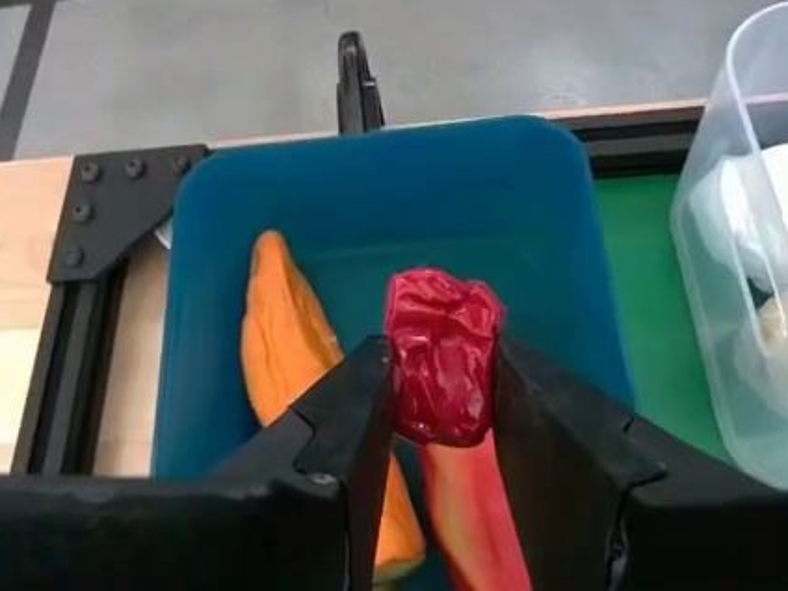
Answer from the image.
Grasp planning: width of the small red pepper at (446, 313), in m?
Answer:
The small red pepper at (446, 313): about 0.016 metres.
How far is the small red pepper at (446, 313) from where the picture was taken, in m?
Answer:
0.104 metres or so.
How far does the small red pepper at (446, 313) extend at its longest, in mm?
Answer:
Looks like 28 millimetres.
